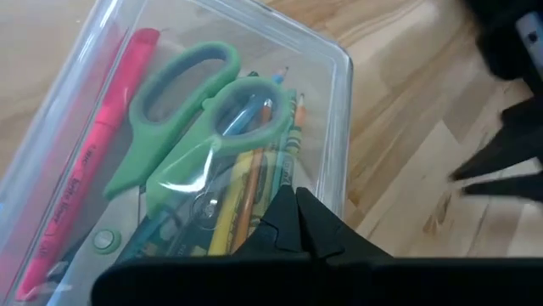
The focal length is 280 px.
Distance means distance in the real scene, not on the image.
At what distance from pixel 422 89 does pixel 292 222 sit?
159 millimetres

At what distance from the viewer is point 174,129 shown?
0.375 feet

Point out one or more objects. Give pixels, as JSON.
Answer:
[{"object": "pink pen", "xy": [85, 184]}]

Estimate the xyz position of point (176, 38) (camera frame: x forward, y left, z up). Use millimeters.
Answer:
(132, 47, 56)

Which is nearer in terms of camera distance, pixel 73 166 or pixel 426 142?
pixel 73 166

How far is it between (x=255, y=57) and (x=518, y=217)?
0.718 ft

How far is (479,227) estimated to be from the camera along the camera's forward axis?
0.18 metres

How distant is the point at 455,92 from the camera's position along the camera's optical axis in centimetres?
19.9

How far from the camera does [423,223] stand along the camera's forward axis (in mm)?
164

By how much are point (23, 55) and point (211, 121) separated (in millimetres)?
76

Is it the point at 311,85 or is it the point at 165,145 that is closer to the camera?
the point at 165,145

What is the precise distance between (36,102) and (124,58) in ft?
0.12

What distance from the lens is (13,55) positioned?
10.6cm

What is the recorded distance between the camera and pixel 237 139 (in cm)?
12.0

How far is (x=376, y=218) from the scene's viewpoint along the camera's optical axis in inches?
5.96

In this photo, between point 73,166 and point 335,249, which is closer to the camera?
point 335,249

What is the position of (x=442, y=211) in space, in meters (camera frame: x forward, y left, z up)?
(0.171, -0.106, -0.035)

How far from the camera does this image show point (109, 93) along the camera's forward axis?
11.6 centimetres
